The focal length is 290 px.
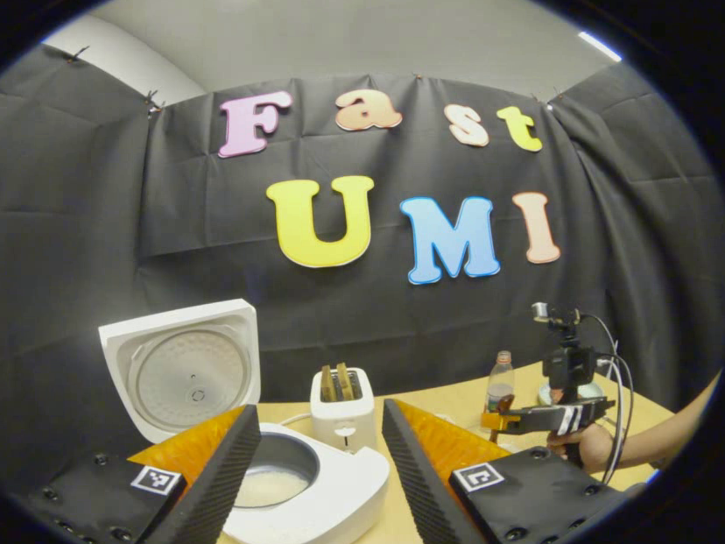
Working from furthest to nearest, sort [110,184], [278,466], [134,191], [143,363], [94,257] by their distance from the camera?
1. [134,191]
2. [110,184]
3. [94,257]
4. [278,466]
5. [143,363]

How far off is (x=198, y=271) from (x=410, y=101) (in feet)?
3.618

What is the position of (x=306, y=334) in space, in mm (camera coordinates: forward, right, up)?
(878, -179, -231)

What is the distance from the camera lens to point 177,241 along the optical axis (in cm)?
81.1

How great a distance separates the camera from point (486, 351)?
37.01 inches

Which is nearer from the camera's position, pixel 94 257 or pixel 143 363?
pixel 143 363

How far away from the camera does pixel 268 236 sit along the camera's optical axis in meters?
0.866

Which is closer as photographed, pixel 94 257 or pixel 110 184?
pixel 94 257

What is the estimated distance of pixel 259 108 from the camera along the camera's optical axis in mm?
879

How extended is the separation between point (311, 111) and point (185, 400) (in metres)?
1.093

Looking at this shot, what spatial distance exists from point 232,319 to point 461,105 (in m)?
1.256

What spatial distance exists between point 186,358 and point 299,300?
0.546m

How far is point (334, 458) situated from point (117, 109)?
145.5 cm

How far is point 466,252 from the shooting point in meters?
0.938

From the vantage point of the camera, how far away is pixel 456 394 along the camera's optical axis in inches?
30.28

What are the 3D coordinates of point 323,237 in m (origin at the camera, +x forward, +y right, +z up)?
(0.898, -0.125, 0.127)

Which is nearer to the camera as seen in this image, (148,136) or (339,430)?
(339,430)

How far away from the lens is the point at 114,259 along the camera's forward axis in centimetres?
64.5

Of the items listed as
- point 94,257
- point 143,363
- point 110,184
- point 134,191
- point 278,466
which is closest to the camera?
point 143,363

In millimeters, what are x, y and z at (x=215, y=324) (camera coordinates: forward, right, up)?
(372, -220, -90)

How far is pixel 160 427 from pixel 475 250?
1029 mm

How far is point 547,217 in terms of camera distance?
96.1 centimetres

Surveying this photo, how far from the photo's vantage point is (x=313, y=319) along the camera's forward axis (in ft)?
2.895
